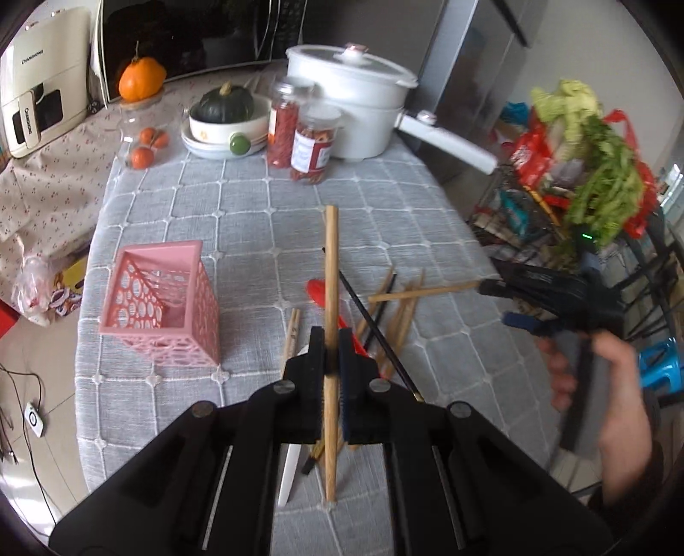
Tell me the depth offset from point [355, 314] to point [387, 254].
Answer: ~0.059 metres
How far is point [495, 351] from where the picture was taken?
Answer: ~0.279 metres
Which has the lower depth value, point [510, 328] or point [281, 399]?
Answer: point [281, 399]
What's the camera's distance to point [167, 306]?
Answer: ~0.238 metres
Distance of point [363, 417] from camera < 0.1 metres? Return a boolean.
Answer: true
